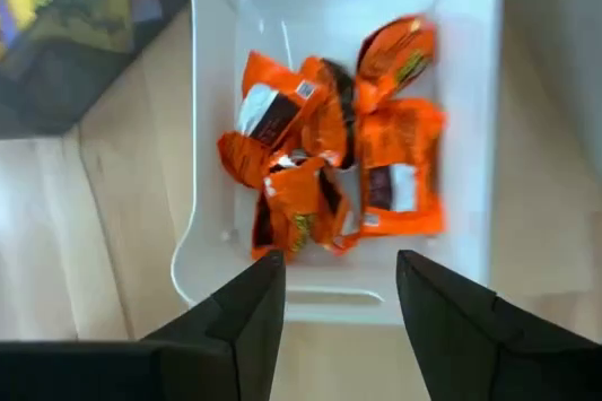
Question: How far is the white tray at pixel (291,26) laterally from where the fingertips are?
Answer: left: 2 cm

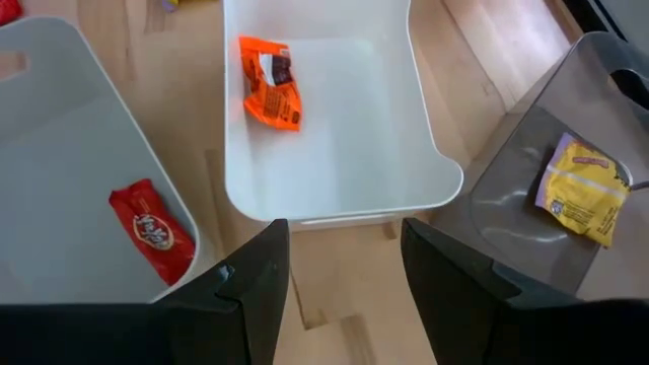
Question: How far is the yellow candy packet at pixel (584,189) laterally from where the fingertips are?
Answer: right: 20 cm

